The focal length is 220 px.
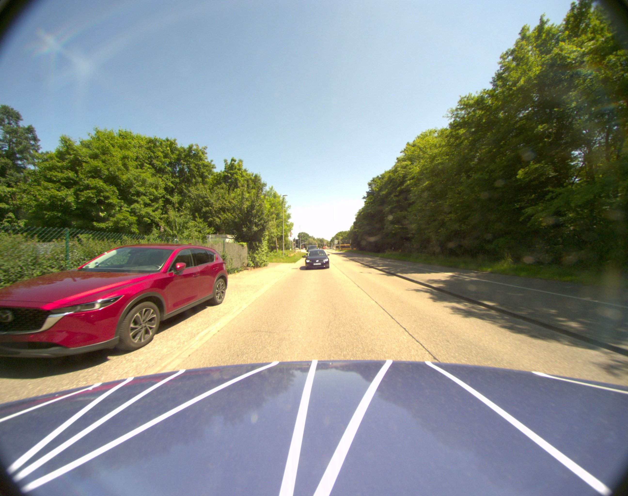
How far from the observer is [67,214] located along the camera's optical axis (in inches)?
754

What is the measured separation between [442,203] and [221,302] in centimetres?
2270

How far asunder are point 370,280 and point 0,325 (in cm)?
1114

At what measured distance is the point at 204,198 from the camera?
73.3 feet

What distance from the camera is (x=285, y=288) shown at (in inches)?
375

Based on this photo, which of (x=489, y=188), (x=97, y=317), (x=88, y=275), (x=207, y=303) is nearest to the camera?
(x=97, y=317)

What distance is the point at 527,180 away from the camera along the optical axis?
11074 mm

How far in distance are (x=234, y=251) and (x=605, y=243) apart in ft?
56.2

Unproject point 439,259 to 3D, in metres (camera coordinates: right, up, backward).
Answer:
(10.08, -0.69, -17.95)

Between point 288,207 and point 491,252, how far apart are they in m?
25.0

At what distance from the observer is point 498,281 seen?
9.88 metres

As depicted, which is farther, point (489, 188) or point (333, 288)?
point (489, 188)

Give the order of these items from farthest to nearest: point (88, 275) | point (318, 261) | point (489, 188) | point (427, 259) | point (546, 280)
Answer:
point (427, 259)
point (318, 261)
point (489, 188)
point (546, 280)
point (88, 275)

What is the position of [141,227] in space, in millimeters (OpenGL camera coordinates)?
(-16081, 2140, -20423)

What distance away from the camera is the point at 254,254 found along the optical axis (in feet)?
51.0

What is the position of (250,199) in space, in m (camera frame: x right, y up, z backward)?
(-4.28, 3.33, -14.57)

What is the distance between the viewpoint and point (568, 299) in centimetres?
645

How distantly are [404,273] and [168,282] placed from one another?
41.9 feet

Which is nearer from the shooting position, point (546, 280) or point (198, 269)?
point (198, 269)

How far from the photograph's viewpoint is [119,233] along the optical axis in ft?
69.2

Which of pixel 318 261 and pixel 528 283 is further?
pixel 318 261

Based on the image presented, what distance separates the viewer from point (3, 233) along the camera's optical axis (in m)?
24.7

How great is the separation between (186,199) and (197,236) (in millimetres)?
8528
